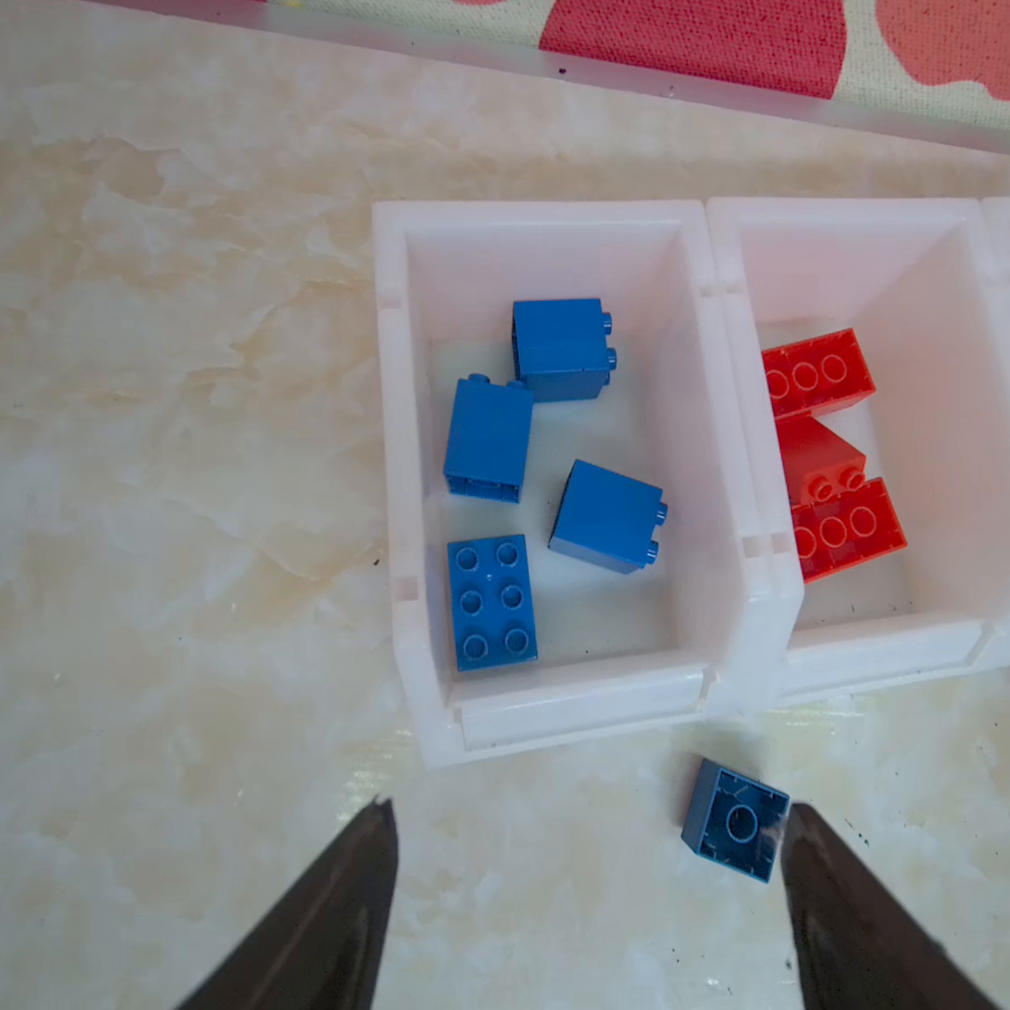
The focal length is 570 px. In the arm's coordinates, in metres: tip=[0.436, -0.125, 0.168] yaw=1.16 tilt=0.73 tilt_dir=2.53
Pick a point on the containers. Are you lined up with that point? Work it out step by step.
Containers: at (579, 710)
Spot straight below the gripper: (535, 735)
Error right in the image: about 0.015 m
Error up in the image: about 0.008 m
Image right, in the arm's axes = (cos(yaw), sin(yaw)) = (cos(1.16), sin(1.16)) = (0.399, 0.917)
Image up, in the arm's axes = (-sin(yaw), cos(yaw)) = (-0.917, 0.399)
Move = error right * image right + error up * image up = 0.015 * (0.399, 0.917) + 0.008 * (-0.917, 0.399) = (-0.001, 0.017) m
Target = tip + move = (0.436, -0.125) + (-0.001, 0.017) = (0.435, -0.108) m
Length of the move = sqrt((-0.001)^2 + 0.017^2) = 0.017 m
Lined up (within 0.02 m)? 0.017 < 0.02, so yes
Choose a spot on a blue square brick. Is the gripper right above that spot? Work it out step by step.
Blue square brick: at (736, 831)
Spot straight below the gripper: (535, 735)
Error right in the image: about 0.082 m
Error up in the image: about -0.038 m
Image right, in the arm's axes = (cos(yaw), sin(yaw)) = (cos(1.16), sin(1.16)) = (0.399, 0.917)
Image up, in the arm's axes = (-sin(yaw), cos(yaw)) = (-0.917, 0.399)
Move = error right * image right + error up * image up = 0.082 * (0.399, 0.917) + (-0.038) * (-0.917, 0.399) = (0.068, 0.060) m
Target = tip + move = (0.436, -0.125) + (0.068, 0.060) = (0.504, -0.065) m
Length of the move = sqrt(0.068^2 + 0.060^2) = 0.091 m
Lined up (within 0.02 m)? 0.091 >= 0.02, so no
